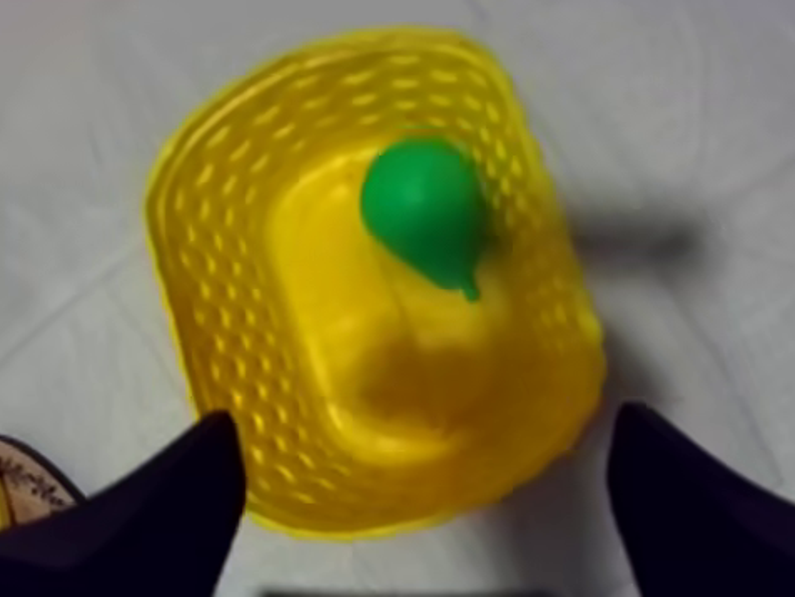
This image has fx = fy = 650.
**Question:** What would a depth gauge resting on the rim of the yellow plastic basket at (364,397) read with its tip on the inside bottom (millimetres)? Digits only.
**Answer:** 98

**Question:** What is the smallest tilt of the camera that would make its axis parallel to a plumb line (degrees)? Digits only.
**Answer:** 12

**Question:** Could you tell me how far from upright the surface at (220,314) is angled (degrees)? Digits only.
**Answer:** 12

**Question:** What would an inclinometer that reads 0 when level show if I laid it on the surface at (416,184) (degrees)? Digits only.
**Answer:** 3

